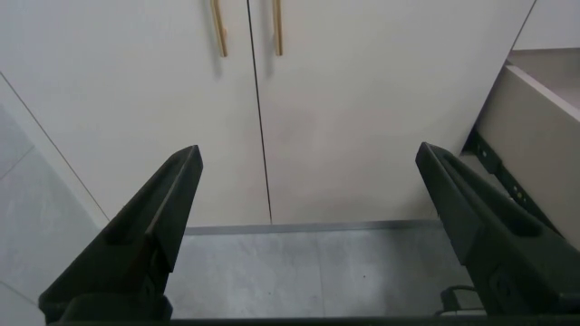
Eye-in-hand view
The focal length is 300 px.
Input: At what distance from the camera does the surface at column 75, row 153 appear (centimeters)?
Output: about 57.6 cm
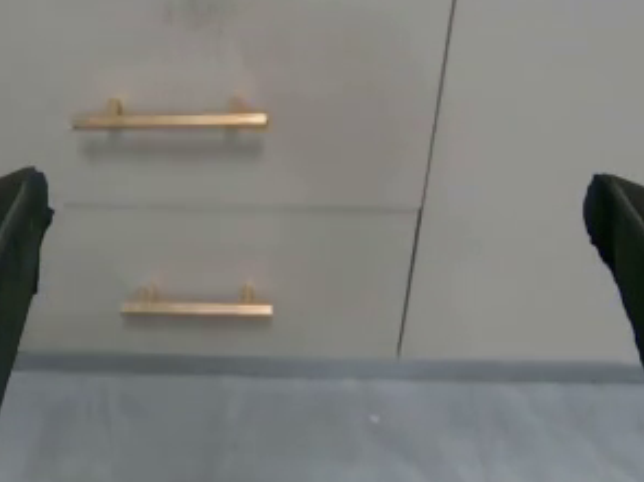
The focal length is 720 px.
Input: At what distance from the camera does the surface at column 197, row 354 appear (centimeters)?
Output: about 84.7 cm
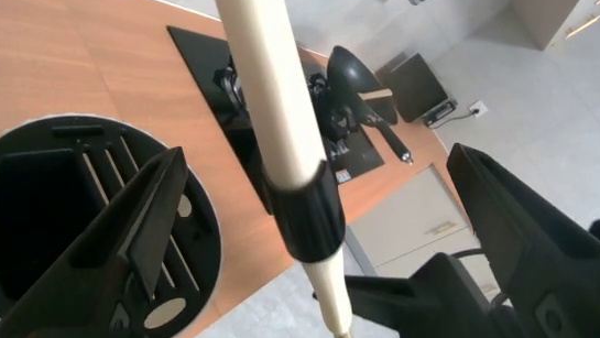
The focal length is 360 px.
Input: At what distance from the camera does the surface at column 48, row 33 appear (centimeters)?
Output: about 47.4 cm
